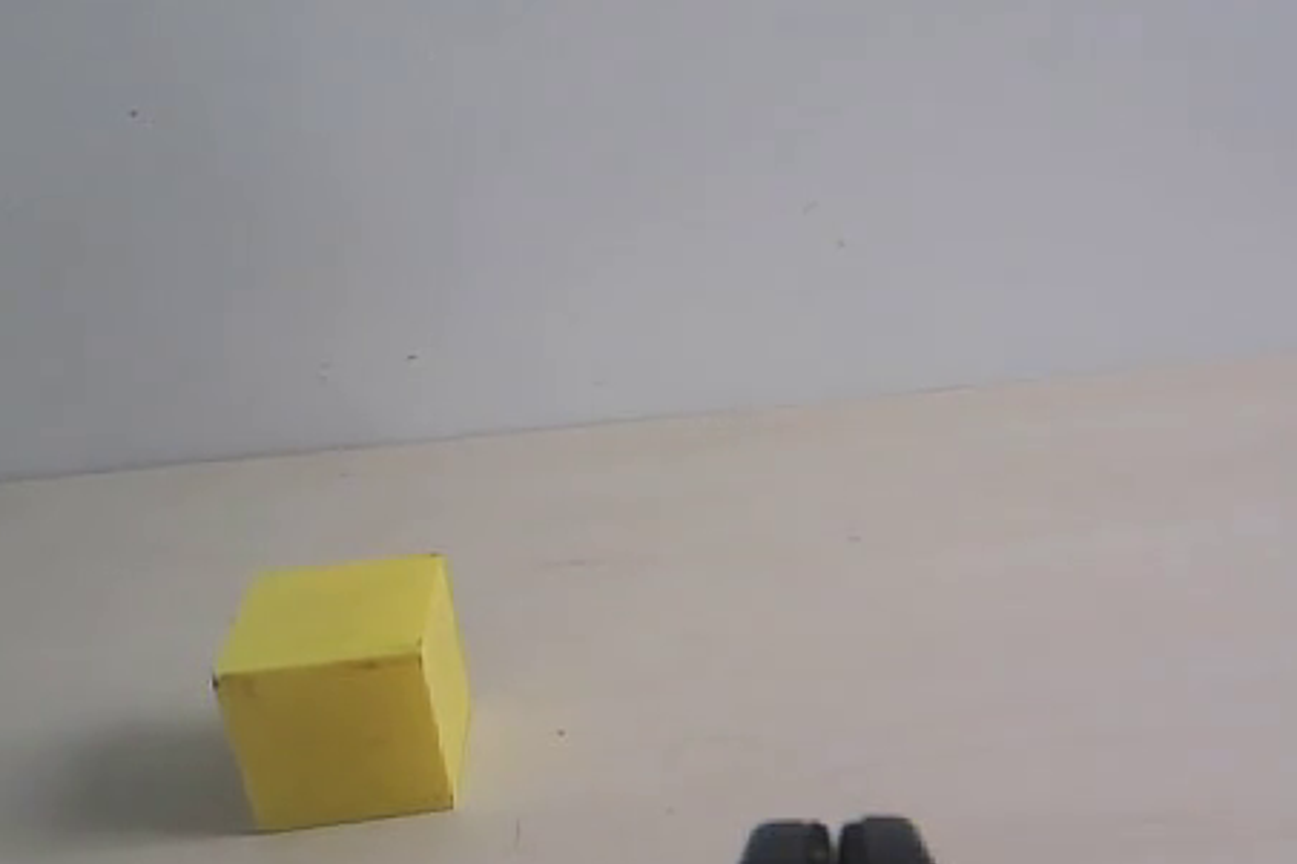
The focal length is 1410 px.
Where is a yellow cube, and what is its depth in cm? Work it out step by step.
Pixel: (345, 687)
Endpoints: (326, 567), (357, 821)
Span in the image = √((357 - 326)² + (821 - 567)²) = 256 px
Actual span ≈ 7.3 cm
Depth = focal length × actual span / span in the image = 1410 × 7.3 / 256 = 40.2 cm
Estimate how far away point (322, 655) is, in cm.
36.9
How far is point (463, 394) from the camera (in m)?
0.600
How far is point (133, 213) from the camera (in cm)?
54.5
